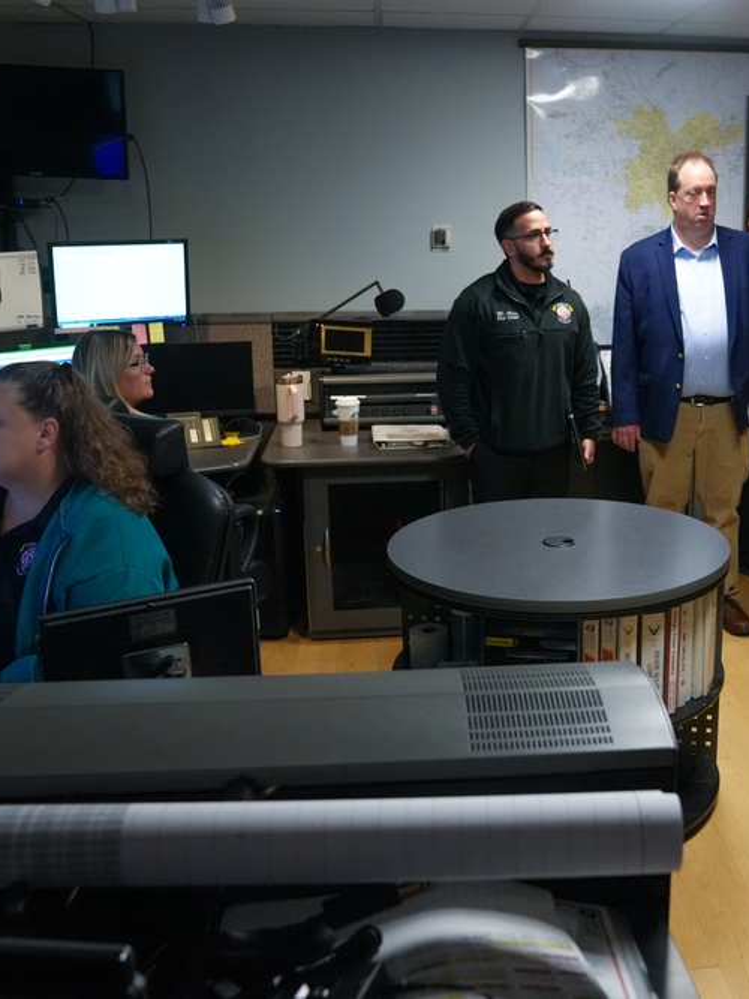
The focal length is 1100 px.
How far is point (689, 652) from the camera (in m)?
2.613
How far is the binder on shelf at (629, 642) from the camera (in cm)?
249.2
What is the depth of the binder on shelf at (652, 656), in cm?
253.1
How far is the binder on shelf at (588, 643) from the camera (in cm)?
244.1
